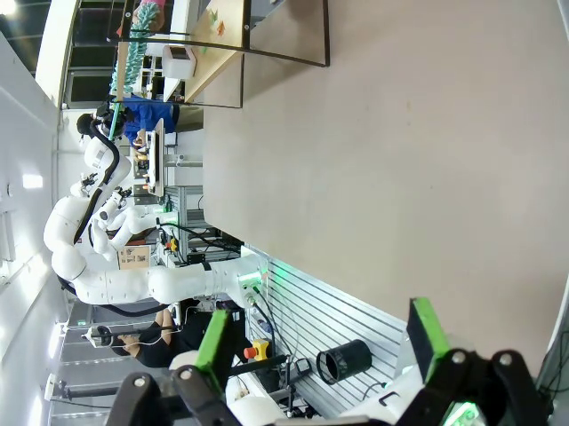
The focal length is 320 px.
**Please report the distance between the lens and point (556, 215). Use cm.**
22.3 cm

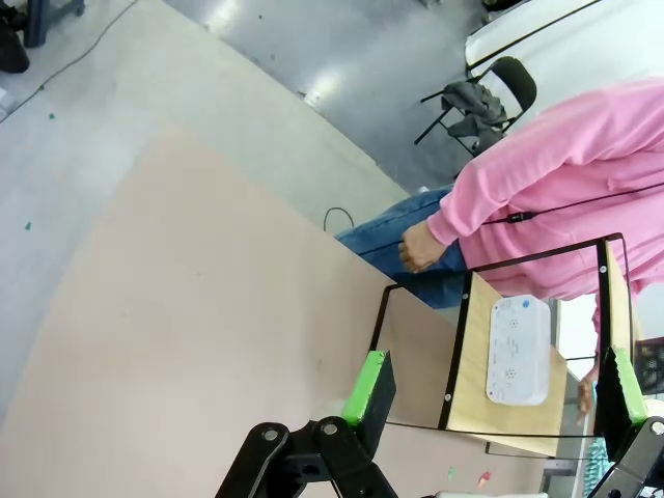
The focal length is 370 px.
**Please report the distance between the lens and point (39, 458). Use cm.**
24.3 cm

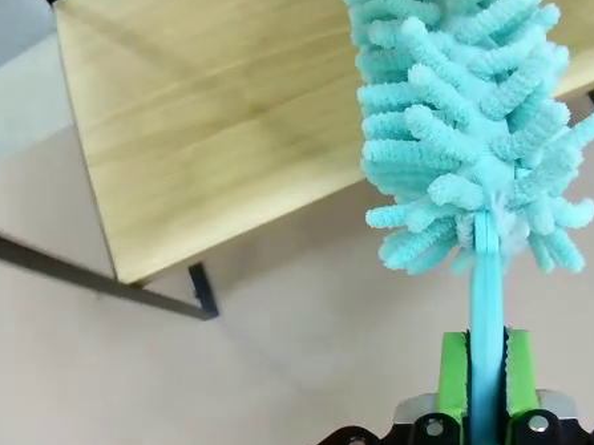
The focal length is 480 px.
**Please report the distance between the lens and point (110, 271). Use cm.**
33.5 cm

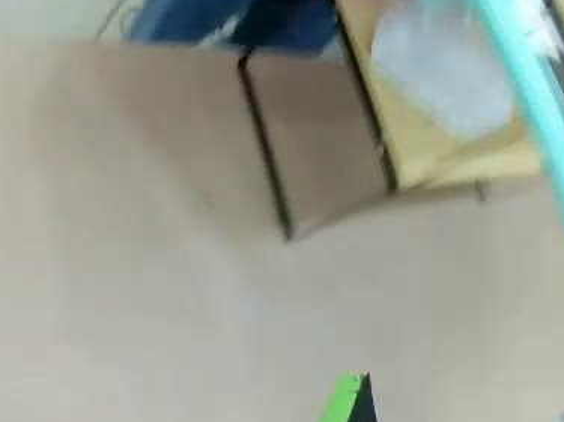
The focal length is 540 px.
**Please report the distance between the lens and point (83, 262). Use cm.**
44.8 cm

